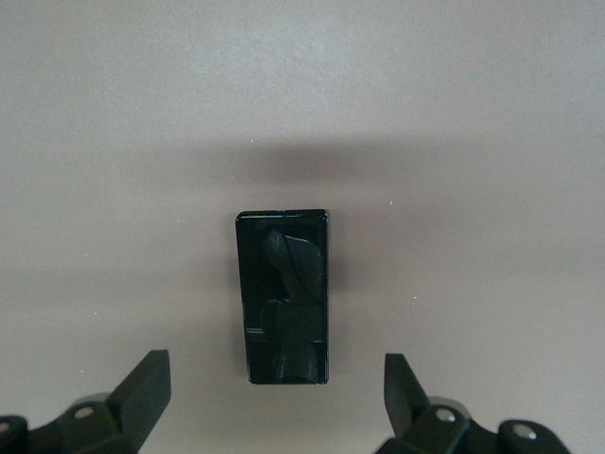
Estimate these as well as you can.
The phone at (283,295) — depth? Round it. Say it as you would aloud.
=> thirty centimetres
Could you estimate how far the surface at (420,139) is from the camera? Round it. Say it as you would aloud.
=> twenty-seven centimetres
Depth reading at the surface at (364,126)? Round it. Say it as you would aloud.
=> twenty-seven centimetres
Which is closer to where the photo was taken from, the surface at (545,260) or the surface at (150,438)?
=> the surface at (545,260)
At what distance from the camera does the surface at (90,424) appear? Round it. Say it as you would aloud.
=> ten centimetres
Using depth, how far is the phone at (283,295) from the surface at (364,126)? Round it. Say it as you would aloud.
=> fifteen centimetres
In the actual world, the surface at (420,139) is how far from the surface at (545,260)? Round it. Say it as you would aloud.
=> fifteen centimetres
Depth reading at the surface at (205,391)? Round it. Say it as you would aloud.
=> thirty-four centimetres
